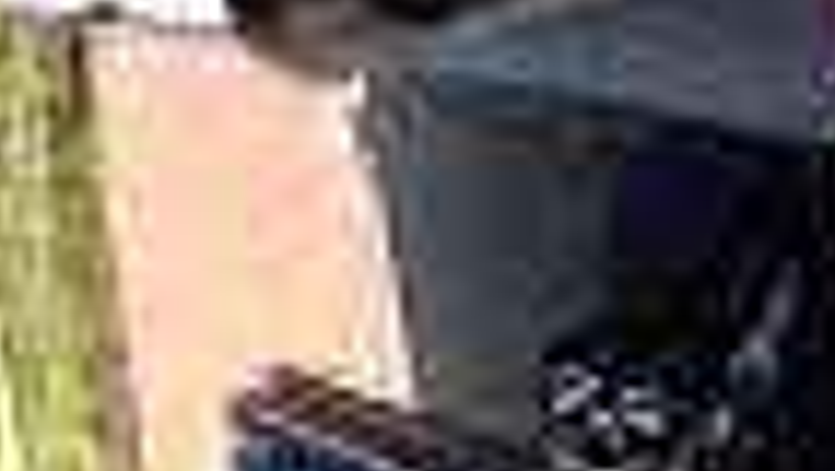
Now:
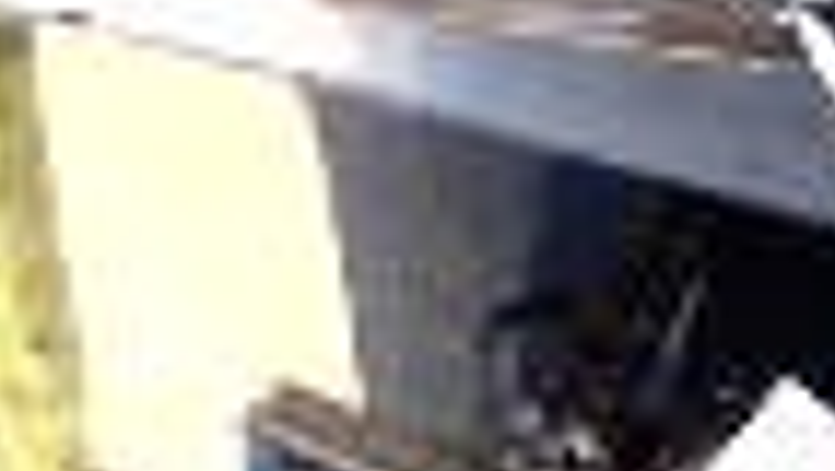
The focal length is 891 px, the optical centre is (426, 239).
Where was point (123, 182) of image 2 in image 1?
[182, 253]
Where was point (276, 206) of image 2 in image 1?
[336, 270]
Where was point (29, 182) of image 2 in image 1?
[89, 260]
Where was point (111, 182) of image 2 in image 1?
[170, 253]
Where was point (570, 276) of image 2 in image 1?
[634, 269]
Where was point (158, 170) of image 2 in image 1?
[217, 238]
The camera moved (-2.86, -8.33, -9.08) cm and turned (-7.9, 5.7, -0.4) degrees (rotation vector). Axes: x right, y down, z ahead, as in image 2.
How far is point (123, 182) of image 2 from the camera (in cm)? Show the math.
In image 1: (182, 253)
Lens distortion: too large to triangulate
Depth by eye ≈ 155.9 cm
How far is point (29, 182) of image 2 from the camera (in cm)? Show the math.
In image 1: (89, 260)
Lens distortion: too large to triangulate
Depth by eye ≈ 171.2 cm
